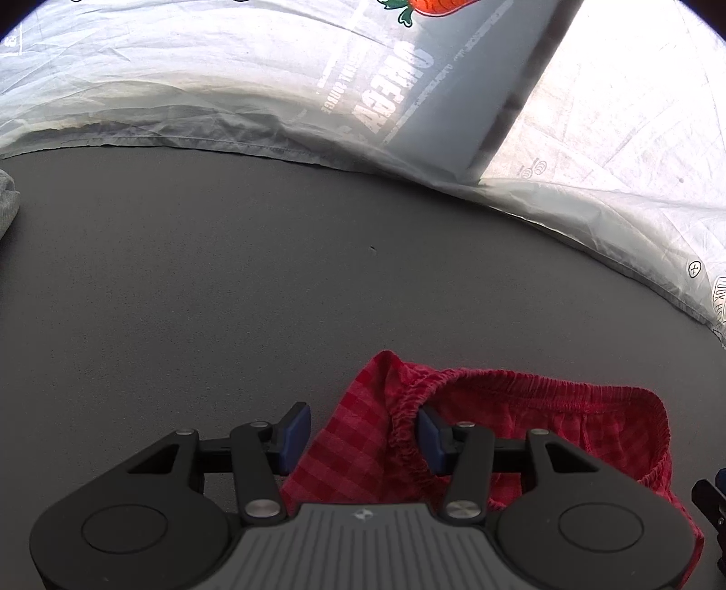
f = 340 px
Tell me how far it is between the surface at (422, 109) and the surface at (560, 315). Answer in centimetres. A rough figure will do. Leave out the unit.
20
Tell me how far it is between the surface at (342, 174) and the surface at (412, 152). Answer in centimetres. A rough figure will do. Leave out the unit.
6
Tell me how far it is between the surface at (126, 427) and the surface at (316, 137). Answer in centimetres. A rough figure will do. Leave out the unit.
25
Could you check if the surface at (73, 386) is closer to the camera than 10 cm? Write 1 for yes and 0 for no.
0
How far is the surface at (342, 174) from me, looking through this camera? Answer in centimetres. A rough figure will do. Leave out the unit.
26
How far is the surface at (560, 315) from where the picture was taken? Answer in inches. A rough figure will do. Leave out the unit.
10
